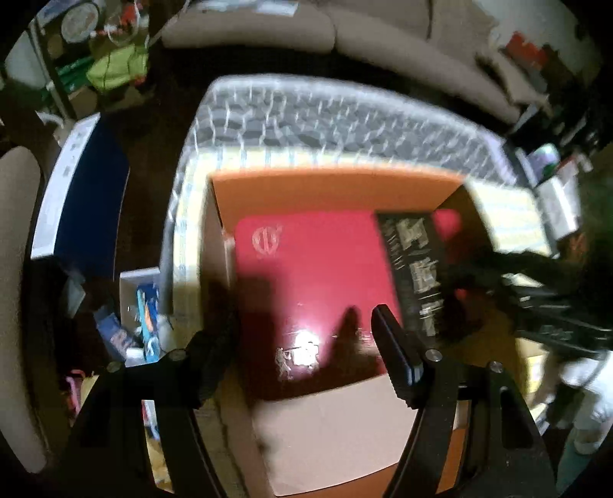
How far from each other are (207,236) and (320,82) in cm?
36.6

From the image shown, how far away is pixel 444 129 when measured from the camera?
38.6 cm

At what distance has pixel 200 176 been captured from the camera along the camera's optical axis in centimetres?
23.5

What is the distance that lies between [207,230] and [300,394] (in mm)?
112

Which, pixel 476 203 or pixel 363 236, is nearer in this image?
pixel 363 236

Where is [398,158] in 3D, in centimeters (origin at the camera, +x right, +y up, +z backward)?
(13.7, 13.0, -31.0)

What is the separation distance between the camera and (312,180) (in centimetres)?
16.0

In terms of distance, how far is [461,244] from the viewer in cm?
19.5

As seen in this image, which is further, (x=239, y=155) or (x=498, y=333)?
(x=239, y=155)

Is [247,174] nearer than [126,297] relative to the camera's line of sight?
Yes

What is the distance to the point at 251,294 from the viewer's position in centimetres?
13.3

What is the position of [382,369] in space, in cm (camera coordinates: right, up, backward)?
(5.0, -7.8, -13.1)

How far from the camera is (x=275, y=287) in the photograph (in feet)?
0.451

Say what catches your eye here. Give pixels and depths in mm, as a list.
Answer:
- red tin [317,276]: 145 mm
- orange cardboard box [326,191]: 173 mm

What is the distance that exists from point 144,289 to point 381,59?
1054 millimetres

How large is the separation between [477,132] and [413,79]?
1.562ft

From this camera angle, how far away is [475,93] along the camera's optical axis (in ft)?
2.400

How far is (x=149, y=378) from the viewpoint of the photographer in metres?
0.062
